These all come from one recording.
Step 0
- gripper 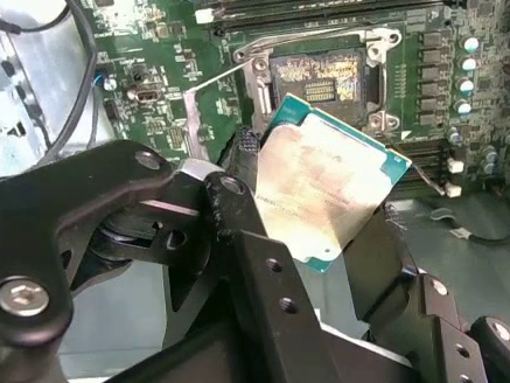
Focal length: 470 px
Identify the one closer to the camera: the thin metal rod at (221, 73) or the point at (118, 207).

The point at (118, 207)

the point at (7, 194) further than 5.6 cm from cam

Yes

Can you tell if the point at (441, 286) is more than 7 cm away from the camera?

Yes

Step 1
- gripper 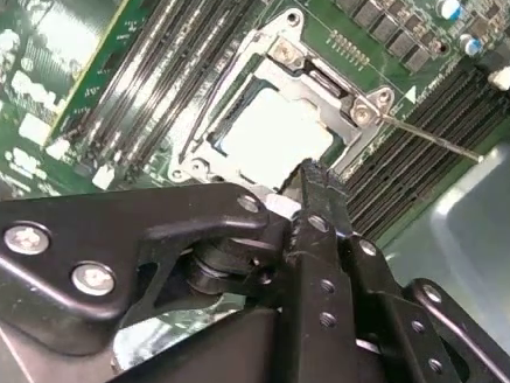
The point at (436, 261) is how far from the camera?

22.3 cm

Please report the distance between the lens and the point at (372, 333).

9.5 cm

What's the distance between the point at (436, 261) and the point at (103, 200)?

18.2 cm

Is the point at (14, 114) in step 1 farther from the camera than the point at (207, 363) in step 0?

Yes

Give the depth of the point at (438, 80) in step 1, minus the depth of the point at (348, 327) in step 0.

-3.7 cm

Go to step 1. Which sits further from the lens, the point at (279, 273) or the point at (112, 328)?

The point at (279, 273)

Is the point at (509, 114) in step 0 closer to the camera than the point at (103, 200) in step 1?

No

